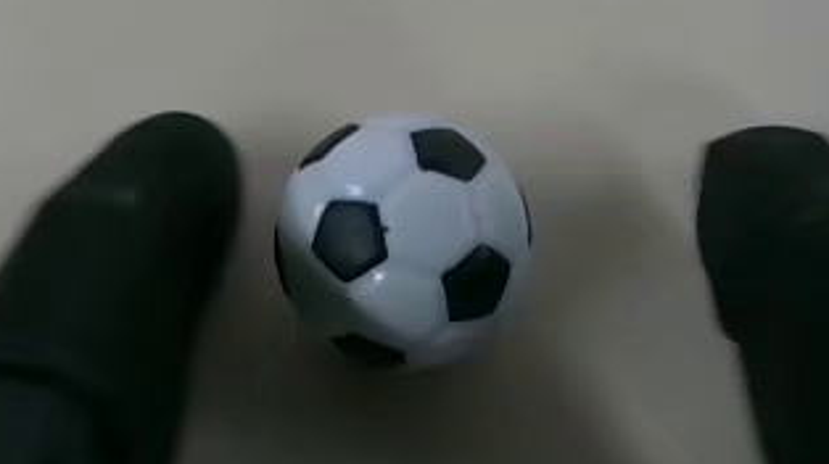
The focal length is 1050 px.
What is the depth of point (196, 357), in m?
0.09
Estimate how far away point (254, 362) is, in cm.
9.5
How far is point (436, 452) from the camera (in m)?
0.09
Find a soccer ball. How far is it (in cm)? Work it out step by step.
Location: (402, 243)
Endpoints: (290, 174), (505, 303)
Apparent size = √((505 − 290)² + (303 − 174)²) = 251 px
True size ≈ 2.1 cm
Distance from the camera = focal length × true size ÷ apparent size = 1050 × 2.1 ÷ 251 = 8.8 cm
